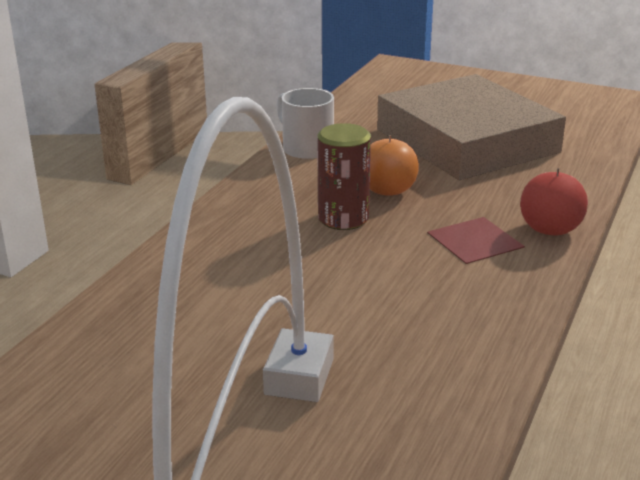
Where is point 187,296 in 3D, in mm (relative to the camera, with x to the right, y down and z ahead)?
(-150, 64, 1080)

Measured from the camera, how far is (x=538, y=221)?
1.168m

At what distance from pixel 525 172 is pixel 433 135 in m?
0.141

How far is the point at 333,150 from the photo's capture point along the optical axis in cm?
115.7

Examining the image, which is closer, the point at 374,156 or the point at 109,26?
the point at 374,156

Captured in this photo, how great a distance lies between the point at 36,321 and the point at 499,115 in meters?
1.658

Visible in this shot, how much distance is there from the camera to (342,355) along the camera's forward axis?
98.1 cm

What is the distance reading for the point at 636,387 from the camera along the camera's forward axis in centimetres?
235.7

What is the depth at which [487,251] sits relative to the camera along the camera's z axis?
3.807 ft

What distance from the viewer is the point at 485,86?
4.909 feet

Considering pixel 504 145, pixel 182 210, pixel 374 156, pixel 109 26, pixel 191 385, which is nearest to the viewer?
pixel 182 210

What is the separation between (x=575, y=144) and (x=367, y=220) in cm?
40.9

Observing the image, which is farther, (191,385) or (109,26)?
(109,26)

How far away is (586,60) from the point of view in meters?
3.661

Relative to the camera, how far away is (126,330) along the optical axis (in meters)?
1.022

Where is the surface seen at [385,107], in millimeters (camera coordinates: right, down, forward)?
(100, -202, 1456)

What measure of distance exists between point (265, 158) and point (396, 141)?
223 millimetres
